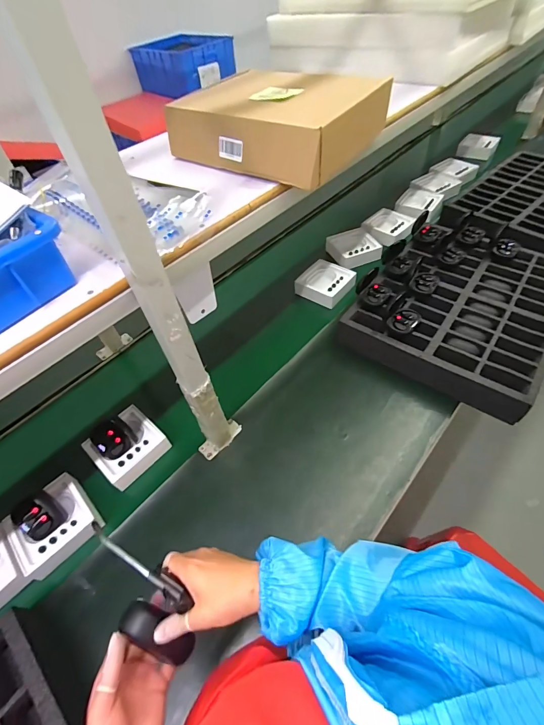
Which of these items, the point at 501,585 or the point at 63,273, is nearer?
the point at 501,585

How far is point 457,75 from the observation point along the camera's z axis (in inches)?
31.99

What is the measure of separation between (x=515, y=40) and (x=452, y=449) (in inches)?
52.20

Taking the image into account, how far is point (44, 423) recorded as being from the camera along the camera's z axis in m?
0.923

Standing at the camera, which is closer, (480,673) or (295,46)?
(480,673)

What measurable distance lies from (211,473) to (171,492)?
0.088 m

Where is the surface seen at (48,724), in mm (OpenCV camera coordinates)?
(-296, 480, 456)

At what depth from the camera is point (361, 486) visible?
2.356ft

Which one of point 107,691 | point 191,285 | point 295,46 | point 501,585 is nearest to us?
point 501,585

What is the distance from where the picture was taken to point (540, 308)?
842mm

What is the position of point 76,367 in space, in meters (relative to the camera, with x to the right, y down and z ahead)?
(-0.538, 0.013, 0.945)

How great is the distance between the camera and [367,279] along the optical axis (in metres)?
0.881

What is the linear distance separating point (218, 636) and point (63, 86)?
0.735 metres

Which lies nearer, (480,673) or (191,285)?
(480,673)

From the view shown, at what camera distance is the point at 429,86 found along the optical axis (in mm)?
817

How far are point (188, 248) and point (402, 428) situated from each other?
0.577 meters

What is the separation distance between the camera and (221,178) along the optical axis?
0.614 meters

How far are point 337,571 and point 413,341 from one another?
0.573m

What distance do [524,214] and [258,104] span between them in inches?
37.56

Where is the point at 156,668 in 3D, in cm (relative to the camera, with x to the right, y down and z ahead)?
(-13.2, 34.9, 39.3)

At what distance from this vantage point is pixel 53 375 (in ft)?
2.989

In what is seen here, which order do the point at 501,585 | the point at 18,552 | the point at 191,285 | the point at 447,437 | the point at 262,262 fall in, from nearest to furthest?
the point at 501,585, the point at 191,285, the point at 18,552, the point at 262,262, the point at 447,437

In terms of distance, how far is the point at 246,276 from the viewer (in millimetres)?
1216
